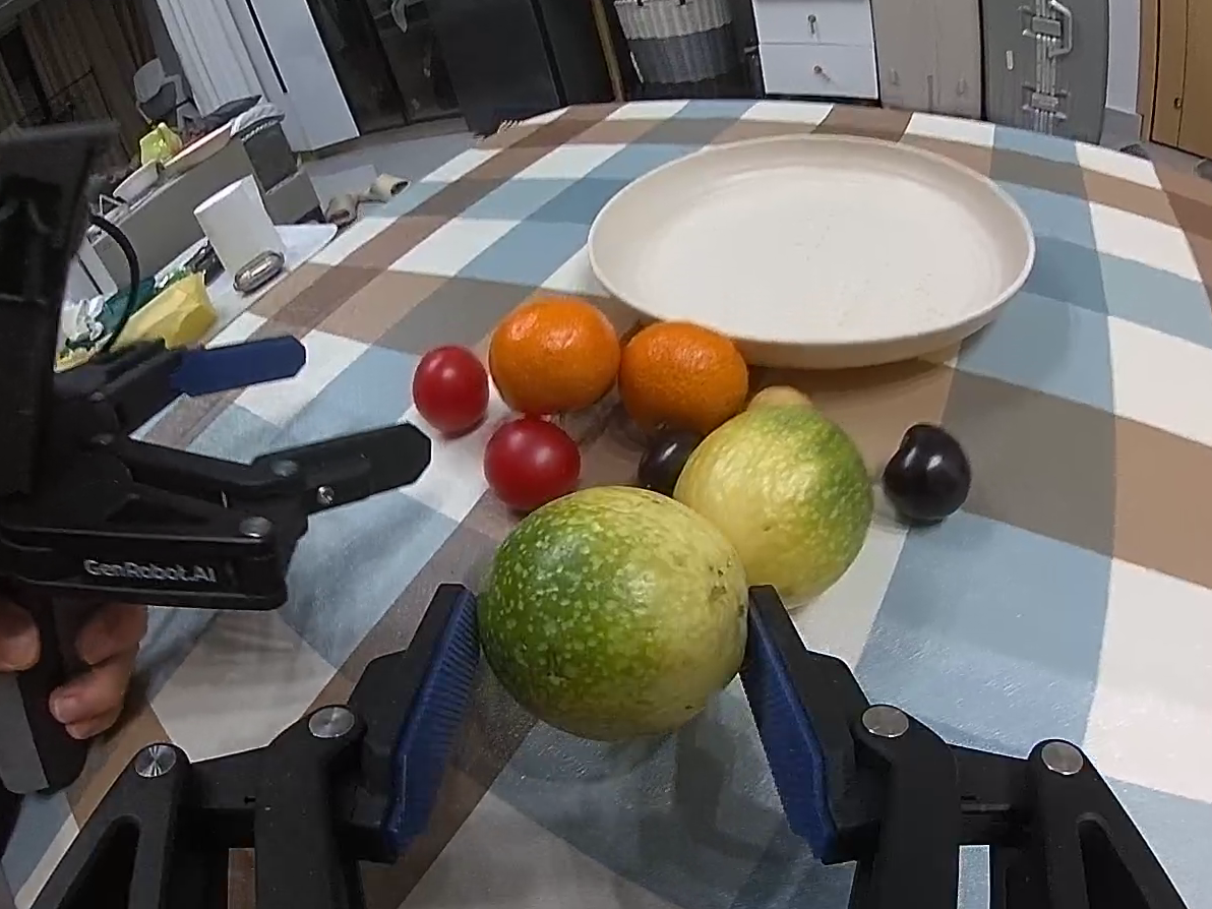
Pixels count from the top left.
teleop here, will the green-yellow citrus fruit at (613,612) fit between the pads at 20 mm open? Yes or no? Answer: No
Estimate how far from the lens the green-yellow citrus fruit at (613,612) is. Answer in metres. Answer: 0.099 m
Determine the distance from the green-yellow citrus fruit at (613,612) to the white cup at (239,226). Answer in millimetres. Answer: 867 mm
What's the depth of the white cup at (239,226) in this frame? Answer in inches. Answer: 28.2 in
